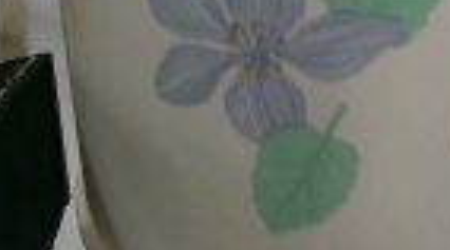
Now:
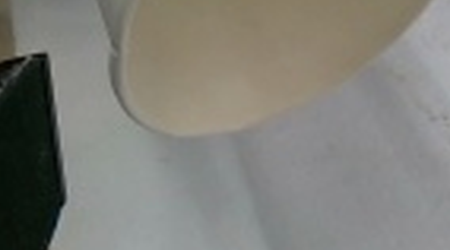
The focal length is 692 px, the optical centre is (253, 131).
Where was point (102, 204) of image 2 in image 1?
out of view
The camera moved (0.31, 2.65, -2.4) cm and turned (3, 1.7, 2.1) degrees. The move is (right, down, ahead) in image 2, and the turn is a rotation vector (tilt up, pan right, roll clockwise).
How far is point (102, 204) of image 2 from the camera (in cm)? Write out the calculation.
Match in image 1: out of view, so can't triangulate
Depth by eye ≈ 23.5 cm
